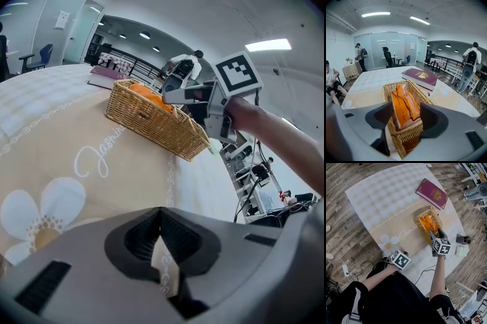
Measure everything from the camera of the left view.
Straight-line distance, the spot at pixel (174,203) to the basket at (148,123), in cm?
Approx. 19.4 cm
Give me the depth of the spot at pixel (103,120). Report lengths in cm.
Approx. 20.0 cm
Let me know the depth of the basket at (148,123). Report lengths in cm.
Approx. 22.4 cm
